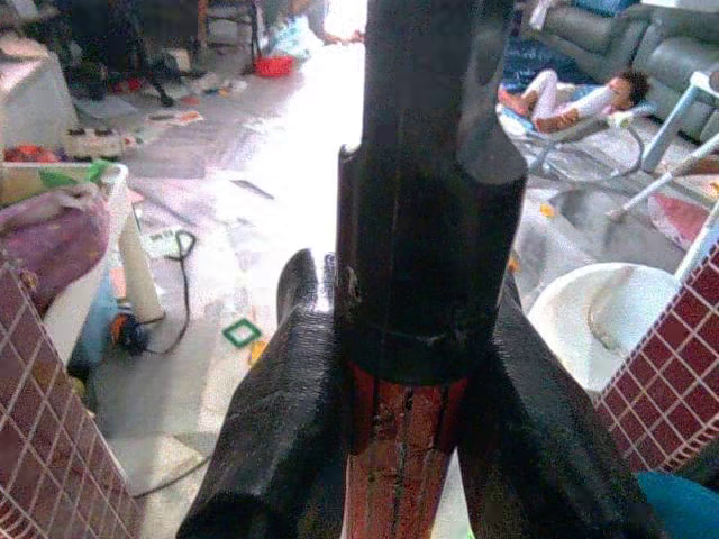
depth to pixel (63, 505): 51.8 cm.
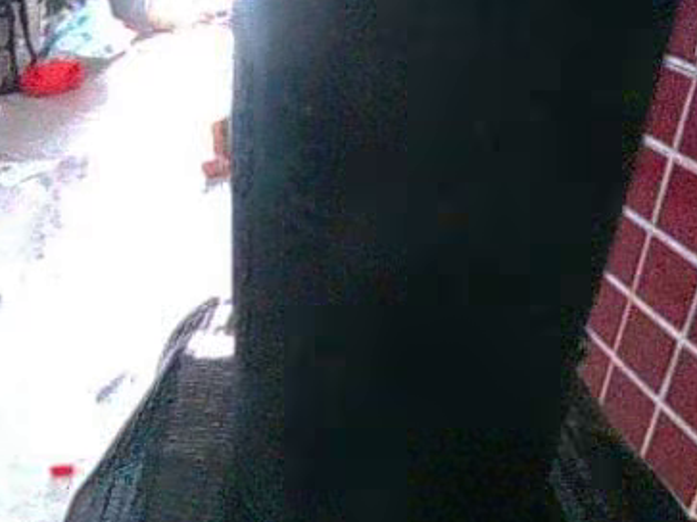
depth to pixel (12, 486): 109.0 cm.
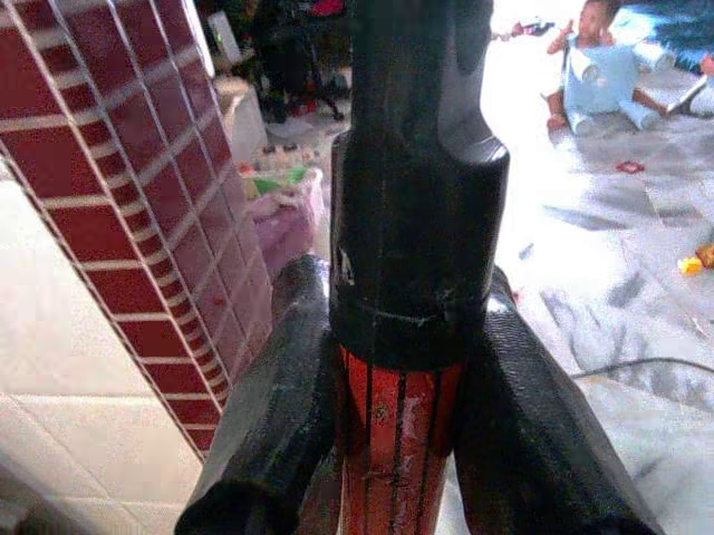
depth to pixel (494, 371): 6.1 cm.
